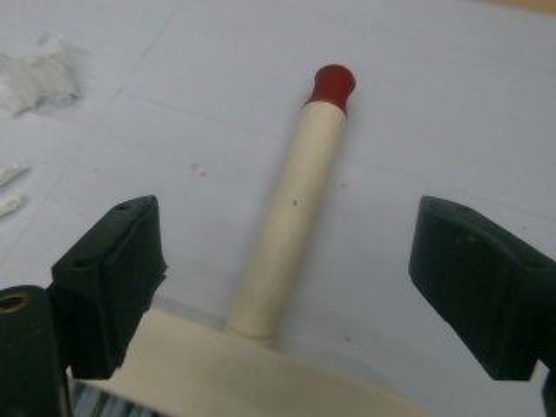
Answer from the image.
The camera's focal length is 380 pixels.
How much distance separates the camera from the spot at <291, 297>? Roughly 16.4 centimetres.
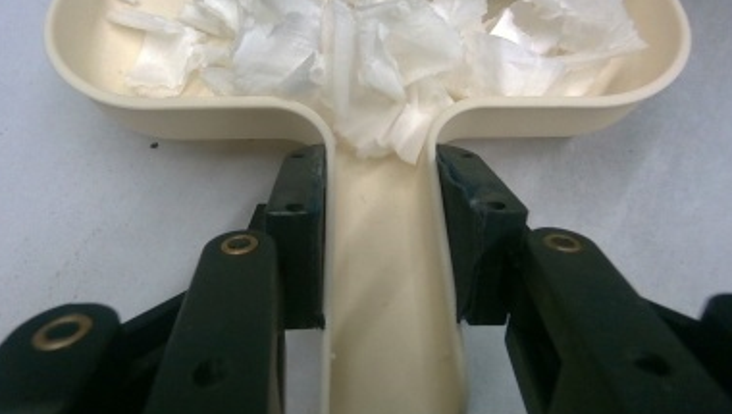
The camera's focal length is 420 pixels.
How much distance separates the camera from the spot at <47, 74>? Roughly 13.3 centimetres.
